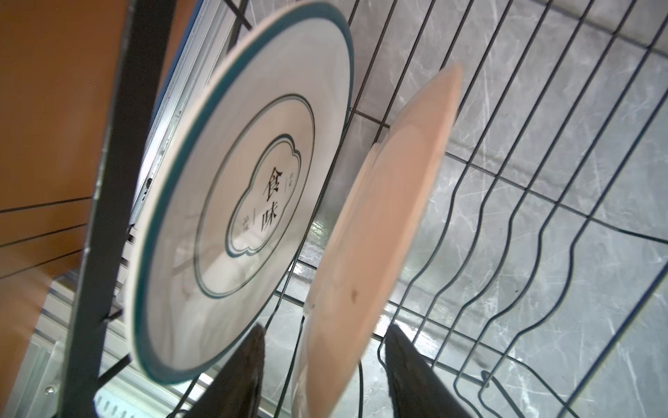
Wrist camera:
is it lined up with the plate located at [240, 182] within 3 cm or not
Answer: no
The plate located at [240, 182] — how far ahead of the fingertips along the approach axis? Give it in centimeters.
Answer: 3.6 cm
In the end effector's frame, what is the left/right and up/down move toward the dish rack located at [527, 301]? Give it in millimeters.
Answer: right by 203 mm and down by 96 mm
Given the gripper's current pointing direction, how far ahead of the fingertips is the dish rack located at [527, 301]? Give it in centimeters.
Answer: 10.4 cm
